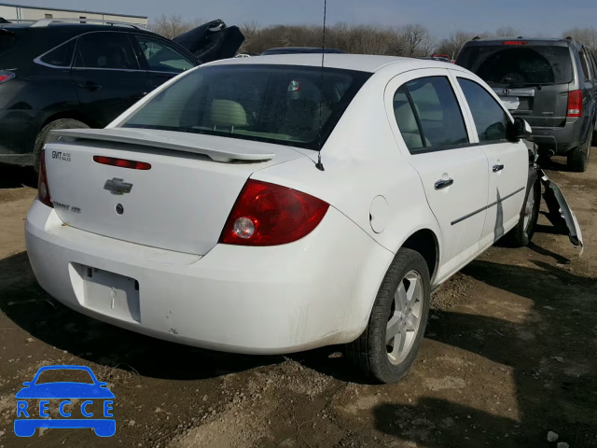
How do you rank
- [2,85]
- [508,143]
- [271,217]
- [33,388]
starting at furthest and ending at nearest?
[2,85] > [508,143] > [33,388] > [271,217]

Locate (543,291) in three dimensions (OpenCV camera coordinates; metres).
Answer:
(1.80, 0.50, 4.45)

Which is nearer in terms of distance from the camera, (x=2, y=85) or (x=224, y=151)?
(x=224, y=151)

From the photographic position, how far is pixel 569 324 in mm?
3861

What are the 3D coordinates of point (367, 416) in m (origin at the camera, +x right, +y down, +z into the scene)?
(0.32, 0.89, 2.78)

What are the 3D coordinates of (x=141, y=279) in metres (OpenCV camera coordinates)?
(-0.64, 0.23, 2.48)

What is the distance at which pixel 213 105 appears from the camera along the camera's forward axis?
3.29 m

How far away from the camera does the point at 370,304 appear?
2.68m

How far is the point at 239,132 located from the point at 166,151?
535 millimetres

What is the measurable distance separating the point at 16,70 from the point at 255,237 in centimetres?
478

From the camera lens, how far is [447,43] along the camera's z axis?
51.6m

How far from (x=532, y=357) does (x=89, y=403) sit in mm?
2372

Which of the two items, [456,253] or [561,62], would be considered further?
[561,62]

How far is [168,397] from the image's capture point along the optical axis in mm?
2889

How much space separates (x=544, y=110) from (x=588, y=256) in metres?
3.34

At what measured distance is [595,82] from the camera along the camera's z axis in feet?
35.6

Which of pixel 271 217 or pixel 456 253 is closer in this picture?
pixel 271 217

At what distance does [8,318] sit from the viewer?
362 cm

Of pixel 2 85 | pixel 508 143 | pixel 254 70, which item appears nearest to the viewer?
pixel 254 70

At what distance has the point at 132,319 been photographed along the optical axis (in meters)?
2.58

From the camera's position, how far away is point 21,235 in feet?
16.9

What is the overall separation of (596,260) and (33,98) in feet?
18.1

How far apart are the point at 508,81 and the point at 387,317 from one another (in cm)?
636
